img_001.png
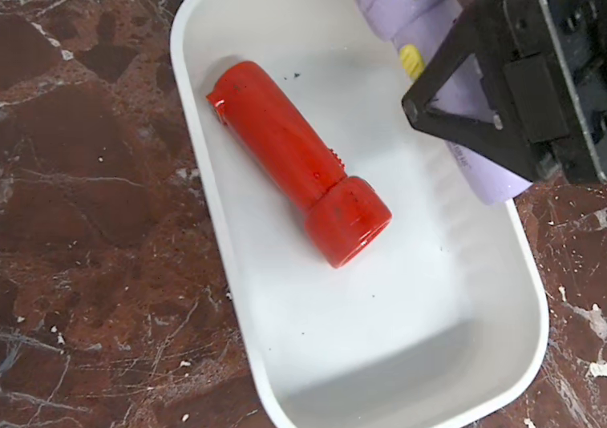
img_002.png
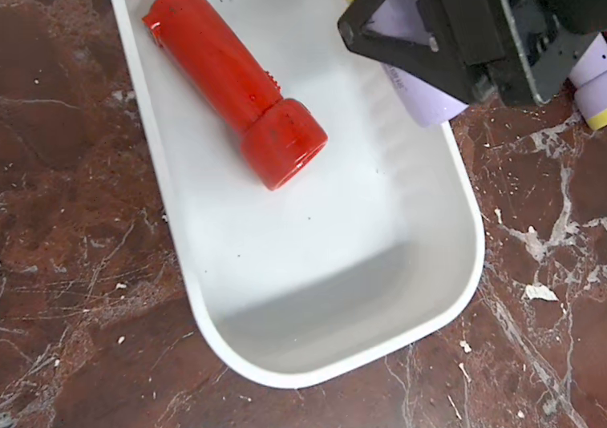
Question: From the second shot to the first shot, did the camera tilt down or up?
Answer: Up

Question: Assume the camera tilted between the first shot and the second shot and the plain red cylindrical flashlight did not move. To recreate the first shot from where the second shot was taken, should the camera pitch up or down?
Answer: Up

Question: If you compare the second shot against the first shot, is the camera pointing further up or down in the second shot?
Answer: Down

